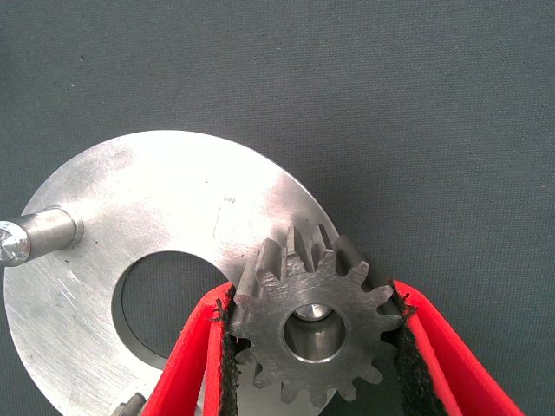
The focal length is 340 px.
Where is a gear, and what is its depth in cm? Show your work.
Location: (310, 321)
Endpoints: (241, 280), (385, 356)
Apparent size = sqrt((385 - 241)**2 + (356 - 280)**2) = 163 px
Physical size ~ 3.9 cm
Distance from the camera = focal length * physical size / apparent size = 340 * 3.9 / 163 = 8.1 cm
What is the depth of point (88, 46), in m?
0.113
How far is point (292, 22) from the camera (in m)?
0.109
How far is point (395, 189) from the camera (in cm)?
11.7
